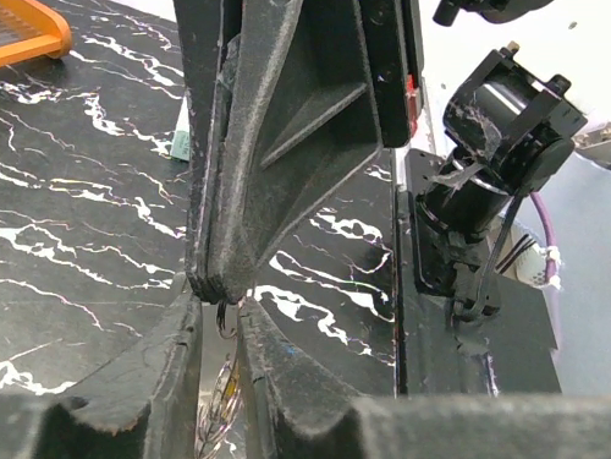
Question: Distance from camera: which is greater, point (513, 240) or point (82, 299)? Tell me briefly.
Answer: Point (513, 240) is deeper.

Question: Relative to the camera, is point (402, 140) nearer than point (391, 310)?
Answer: yes

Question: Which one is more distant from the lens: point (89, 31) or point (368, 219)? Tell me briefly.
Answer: Point (89, 31) sits farther back.

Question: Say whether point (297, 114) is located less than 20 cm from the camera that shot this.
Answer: yes

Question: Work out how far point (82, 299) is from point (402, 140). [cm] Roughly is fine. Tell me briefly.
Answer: About 23 cm, straight-line.

